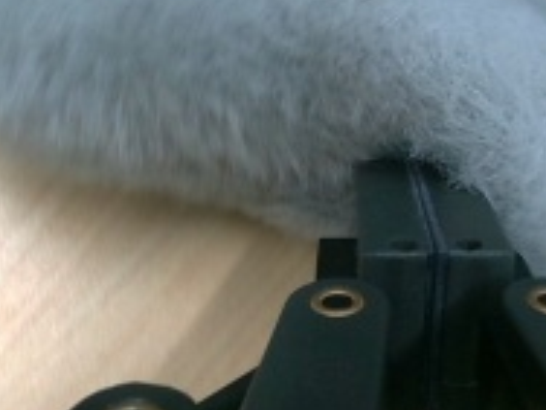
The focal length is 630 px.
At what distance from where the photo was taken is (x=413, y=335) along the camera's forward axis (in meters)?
0.083

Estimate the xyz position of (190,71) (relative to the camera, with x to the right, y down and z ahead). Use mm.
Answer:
(-14, -23, 112)

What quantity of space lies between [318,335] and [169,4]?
0.220 ft

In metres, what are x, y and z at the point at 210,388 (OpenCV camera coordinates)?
(-0.010, 0.032, 0.111)

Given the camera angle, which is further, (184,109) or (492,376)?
(184,109)

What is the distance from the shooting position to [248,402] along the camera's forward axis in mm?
62

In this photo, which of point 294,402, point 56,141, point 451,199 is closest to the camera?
point 294,402

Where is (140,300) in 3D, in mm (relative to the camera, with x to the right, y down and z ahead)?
(-23, 17, 116)

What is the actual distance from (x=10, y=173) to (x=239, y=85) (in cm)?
4.6

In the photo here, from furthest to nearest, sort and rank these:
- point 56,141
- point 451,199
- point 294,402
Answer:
point 56,141, point 451,199, point 294,402

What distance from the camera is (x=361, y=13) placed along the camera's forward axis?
0.107 meters

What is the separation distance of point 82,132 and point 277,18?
0.039 meters

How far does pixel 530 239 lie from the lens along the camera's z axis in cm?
9.8

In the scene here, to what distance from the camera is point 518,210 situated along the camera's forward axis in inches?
3.90

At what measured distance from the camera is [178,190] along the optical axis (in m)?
0.121

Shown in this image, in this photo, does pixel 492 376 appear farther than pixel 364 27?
No

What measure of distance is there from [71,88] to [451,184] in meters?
0.067

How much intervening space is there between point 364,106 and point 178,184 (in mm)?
39

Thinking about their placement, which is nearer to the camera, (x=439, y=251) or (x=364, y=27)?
(x=439, y=251)

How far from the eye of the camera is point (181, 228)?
12.2 centimetres

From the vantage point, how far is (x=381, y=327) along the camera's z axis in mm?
71

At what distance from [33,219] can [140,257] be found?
20 mm

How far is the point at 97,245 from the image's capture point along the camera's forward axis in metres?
0.120
